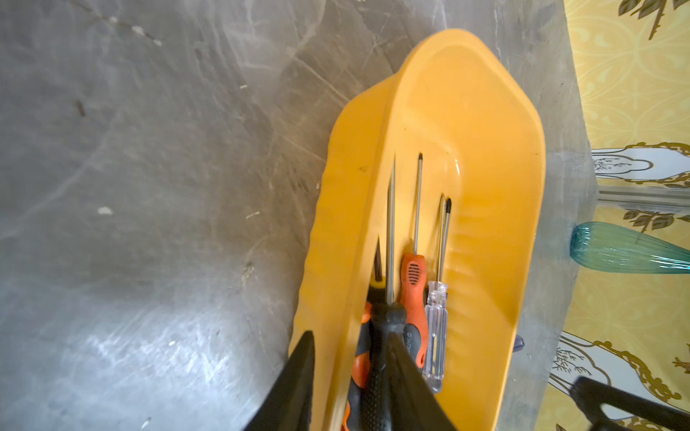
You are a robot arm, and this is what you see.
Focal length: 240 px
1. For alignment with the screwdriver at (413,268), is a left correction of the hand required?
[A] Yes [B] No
B
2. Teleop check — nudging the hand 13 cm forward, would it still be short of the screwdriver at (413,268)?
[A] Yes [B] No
B
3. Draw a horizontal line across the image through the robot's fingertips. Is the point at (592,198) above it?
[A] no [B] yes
B
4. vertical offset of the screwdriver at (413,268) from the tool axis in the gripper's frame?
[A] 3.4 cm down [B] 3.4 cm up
A
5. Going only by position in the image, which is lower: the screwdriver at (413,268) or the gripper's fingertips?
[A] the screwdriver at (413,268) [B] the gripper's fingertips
B
